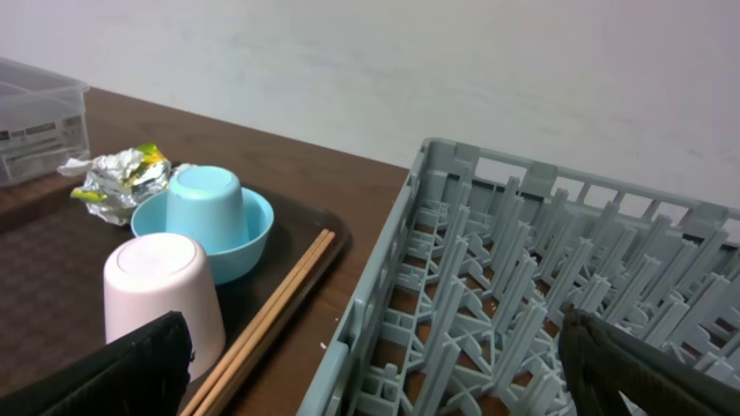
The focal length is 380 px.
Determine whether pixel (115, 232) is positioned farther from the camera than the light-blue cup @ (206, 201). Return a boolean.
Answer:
true
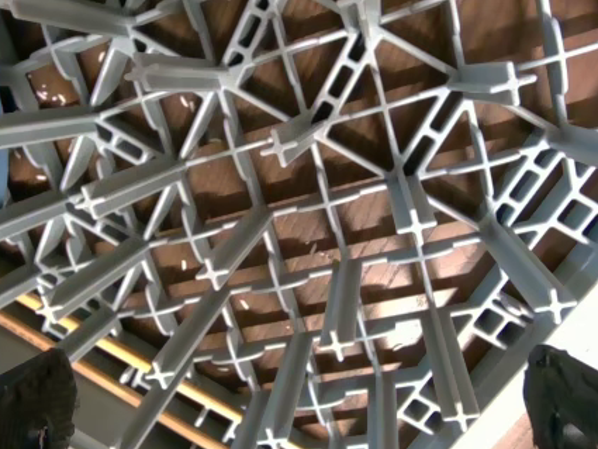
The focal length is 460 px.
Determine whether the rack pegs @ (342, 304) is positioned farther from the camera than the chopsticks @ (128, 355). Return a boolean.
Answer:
false
